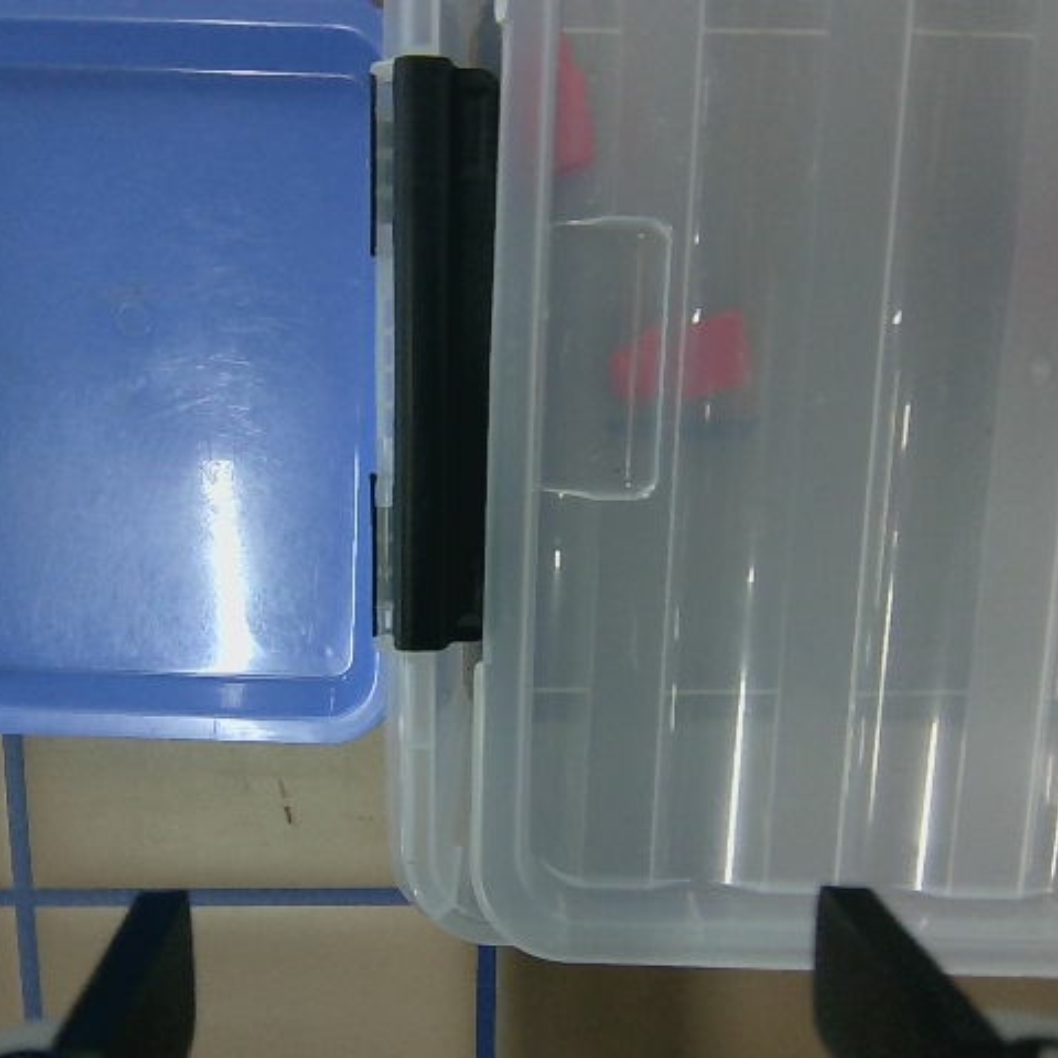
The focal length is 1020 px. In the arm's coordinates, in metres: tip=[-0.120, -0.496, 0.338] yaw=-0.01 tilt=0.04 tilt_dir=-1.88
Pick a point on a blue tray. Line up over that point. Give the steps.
Blue tray: pixel (95, 265)
Going straight down, the gripper lands at: (476, 638)
Error right in the picture ≈ -0.172 m
Error up in the picture ≈ 0.135 m
Picture right, in the arm's axes = (cos(yaw), sin(yaw)) = (cos(-0.01), sin(-0.01)) = (1.000, -0.010)
Picture up, in the arm's axes = (-sin(yaw), cos(yaw)) = (0.010, 1.000)
Move = error right × picture right + error up × picture up = -0.172 × (1.000, -0.010) + 0.135 × (0.010, 1.000) = (-0.171, 0.137) m
New position = tip + move = (-0.120, -0.496) + (-0.171, 0.137) = (-0.291, -0.359) m
Length of the move = √((-0.171)² + 0.137²) = 0.219 m
Lined up before moving (within 0.02 m)? 0.219 ≥ 0.02, so no
